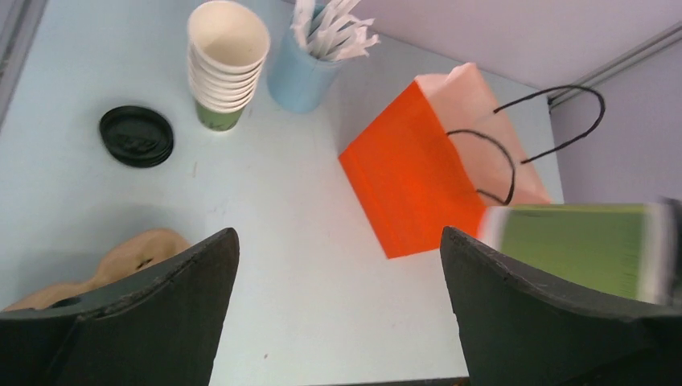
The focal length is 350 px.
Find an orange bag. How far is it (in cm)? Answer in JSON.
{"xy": [437, 164], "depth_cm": 43.3}
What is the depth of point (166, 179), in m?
0.52
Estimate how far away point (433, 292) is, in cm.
64.9
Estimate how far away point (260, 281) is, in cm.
53.4
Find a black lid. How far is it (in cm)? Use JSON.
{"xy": [136, 132], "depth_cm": 49.6}
